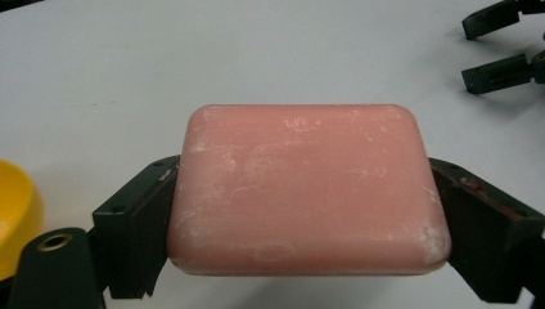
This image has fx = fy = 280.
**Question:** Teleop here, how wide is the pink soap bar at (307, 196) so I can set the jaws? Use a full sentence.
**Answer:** The estimated width of the pink soap bar at (307, 196) is 4.8 centimeters.

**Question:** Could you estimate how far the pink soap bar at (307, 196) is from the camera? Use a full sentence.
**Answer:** The distance from the camera to the pink soap bar at (307, 196) is 7.3 centimeters.

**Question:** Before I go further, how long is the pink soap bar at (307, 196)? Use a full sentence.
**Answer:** The longest side of the pink soap bar at (307, 196) is approximately 7.0 centimeters.

